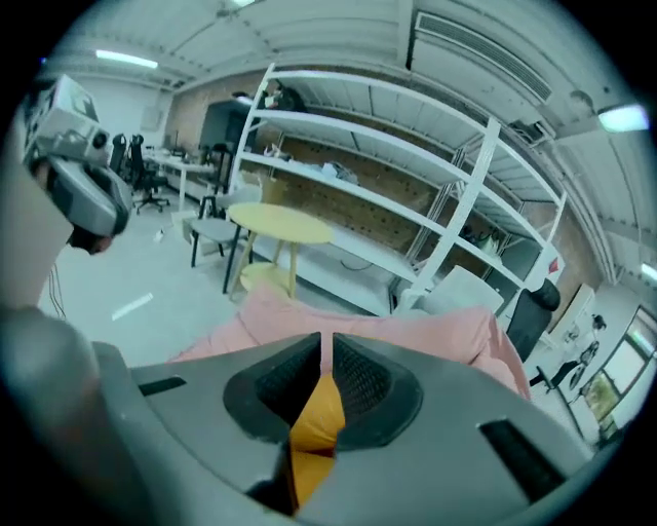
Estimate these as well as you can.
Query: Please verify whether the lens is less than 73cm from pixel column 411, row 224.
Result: No.
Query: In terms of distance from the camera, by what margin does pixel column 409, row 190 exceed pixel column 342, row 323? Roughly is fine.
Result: Approximately 107cm.
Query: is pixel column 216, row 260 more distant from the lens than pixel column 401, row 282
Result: No.
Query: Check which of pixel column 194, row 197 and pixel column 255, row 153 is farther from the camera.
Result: Pixel column 194, row 197.
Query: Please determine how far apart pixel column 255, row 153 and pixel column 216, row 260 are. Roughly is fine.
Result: Approximately 159cm.
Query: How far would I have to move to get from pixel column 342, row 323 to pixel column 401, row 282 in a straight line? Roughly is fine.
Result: Approximately 155cm.
